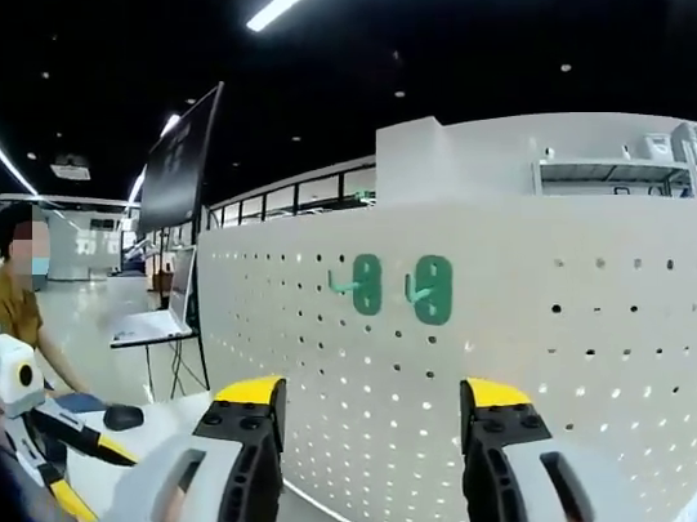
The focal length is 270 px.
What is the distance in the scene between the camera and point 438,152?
2.528 m

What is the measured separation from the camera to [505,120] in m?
2.131

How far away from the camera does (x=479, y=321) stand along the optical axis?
14.8cm

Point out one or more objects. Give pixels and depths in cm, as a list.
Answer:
- pegboard (561, 325): 11.6 cm
- tall dark screen (179, 169): 60.9 cm

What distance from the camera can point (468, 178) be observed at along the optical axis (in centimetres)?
243.0

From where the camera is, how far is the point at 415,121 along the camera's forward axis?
2.645m

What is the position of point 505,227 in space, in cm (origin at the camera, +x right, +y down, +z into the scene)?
(9.0, -1.9, 13.7)

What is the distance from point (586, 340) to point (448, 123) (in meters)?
3.119

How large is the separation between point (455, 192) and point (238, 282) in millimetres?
2591

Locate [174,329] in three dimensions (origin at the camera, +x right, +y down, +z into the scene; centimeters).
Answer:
(-52.1, 20.4, 67.5)

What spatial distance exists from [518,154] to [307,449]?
275.9cm

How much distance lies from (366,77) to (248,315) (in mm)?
2584

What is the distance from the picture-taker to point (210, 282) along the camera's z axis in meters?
0.390

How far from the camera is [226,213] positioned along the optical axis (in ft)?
18.091

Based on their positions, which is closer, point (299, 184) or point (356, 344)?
point (356, 344)

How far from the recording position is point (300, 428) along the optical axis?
10.25 inches

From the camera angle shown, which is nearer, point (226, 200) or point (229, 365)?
point (229, 365)

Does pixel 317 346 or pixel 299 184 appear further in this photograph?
pixel 299 184
